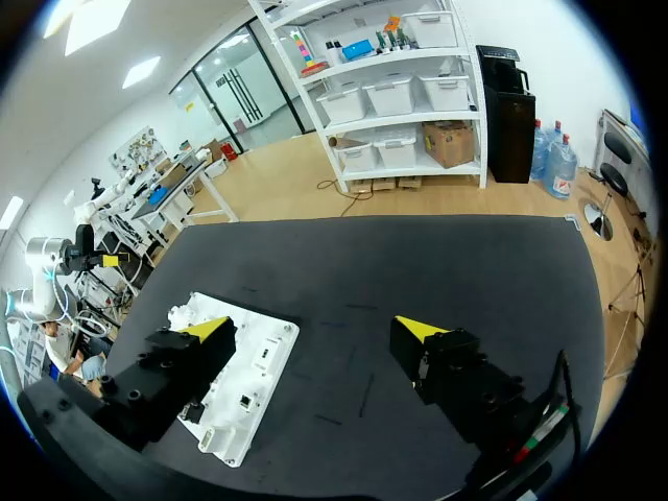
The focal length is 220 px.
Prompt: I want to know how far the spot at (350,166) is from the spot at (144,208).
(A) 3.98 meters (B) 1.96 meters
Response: B

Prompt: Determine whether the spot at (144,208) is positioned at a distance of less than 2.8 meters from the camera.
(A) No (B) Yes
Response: B

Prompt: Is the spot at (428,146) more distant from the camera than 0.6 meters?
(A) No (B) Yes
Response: B

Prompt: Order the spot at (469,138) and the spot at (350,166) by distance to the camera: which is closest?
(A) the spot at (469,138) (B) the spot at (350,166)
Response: A

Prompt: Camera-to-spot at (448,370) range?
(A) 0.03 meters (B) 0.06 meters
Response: B

